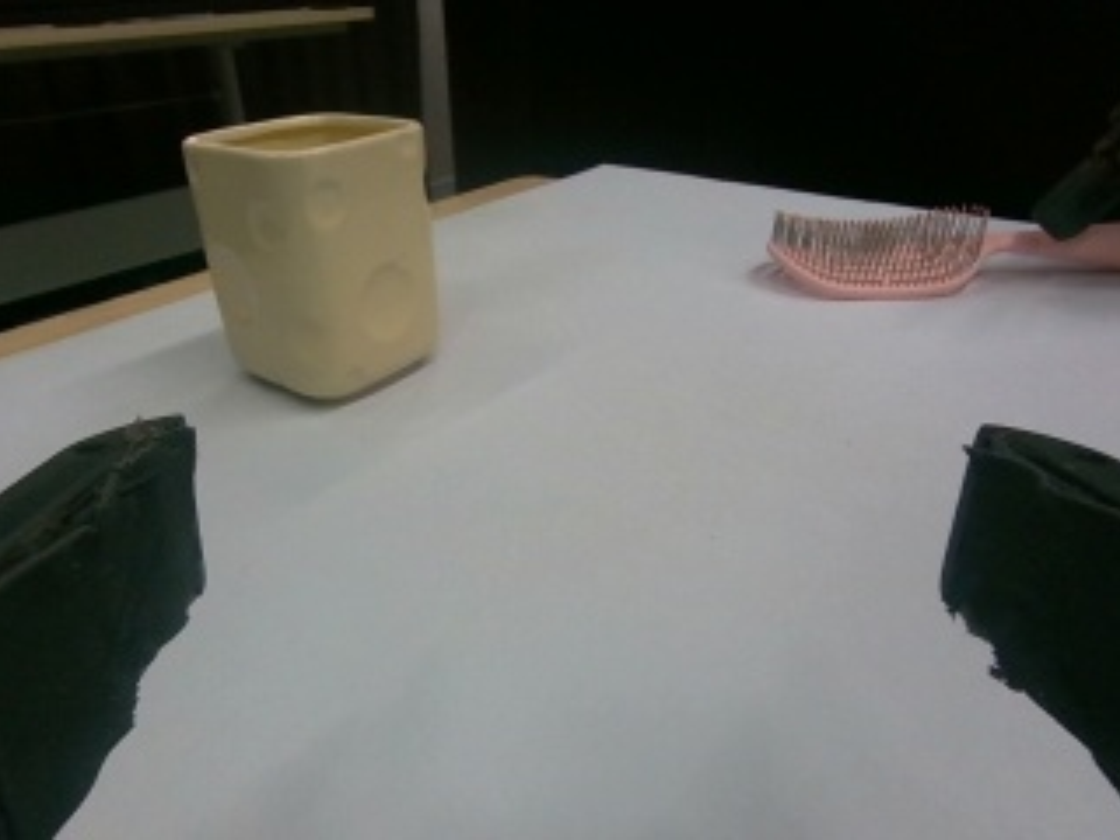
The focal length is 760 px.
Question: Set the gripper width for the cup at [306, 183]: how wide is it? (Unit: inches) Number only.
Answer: 3.8

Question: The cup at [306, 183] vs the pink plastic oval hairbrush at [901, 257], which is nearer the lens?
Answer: cup

